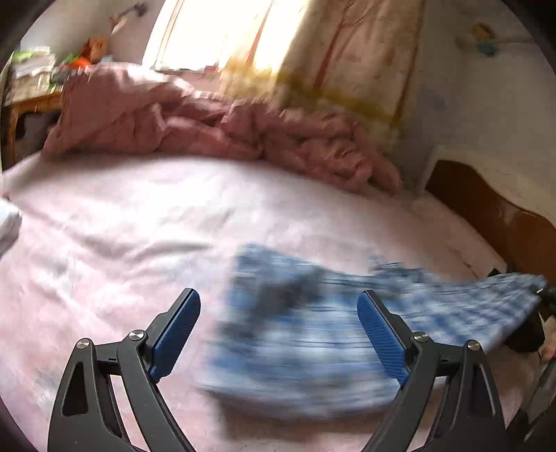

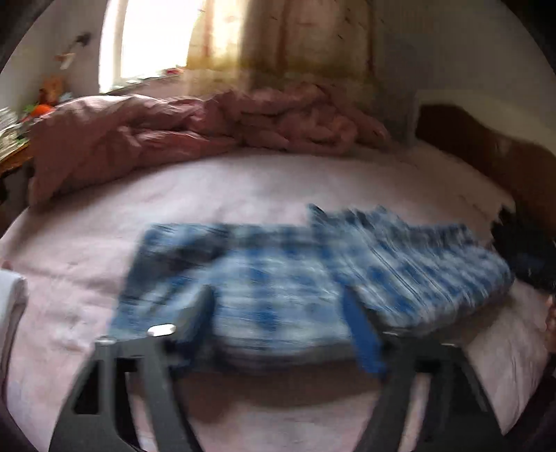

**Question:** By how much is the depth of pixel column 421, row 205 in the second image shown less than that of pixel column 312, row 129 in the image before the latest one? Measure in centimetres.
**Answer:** 26.8

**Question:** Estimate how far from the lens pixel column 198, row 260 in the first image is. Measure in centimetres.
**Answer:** 25.3

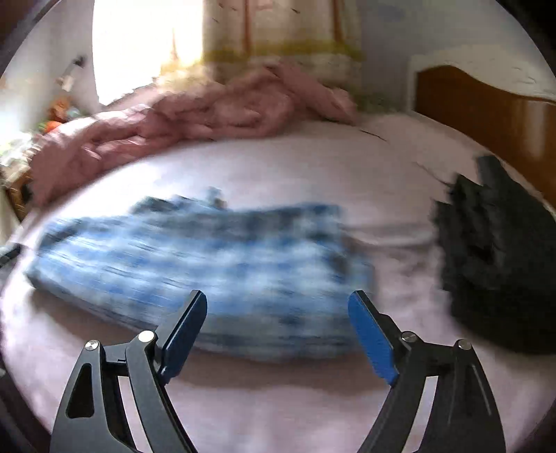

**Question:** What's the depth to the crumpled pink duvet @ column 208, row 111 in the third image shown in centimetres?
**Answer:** 66.1

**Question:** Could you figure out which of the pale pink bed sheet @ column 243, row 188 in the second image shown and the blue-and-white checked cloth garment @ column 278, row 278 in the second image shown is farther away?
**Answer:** pale pink bed sheet

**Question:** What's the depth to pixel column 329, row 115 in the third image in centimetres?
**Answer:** 75.9

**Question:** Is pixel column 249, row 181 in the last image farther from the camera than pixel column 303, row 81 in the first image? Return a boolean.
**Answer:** false

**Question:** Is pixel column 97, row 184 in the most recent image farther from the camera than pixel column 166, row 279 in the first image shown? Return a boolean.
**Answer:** true

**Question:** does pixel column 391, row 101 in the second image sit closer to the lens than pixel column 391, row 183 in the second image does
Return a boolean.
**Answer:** false

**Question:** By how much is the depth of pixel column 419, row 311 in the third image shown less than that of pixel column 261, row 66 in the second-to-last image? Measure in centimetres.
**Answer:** 73.6

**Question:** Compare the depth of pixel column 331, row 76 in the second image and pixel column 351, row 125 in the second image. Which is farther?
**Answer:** pixel column 331, row 76 in the second image

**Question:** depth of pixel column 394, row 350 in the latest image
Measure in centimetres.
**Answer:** 6.2

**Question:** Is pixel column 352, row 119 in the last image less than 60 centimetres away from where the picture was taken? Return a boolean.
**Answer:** false

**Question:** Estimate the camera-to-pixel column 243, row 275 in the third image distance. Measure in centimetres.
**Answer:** 20.9

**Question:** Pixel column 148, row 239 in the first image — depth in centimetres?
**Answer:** 25.3

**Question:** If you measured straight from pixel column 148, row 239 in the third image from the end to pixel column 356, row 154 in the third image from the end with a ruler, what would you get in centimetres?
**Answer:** 79.4

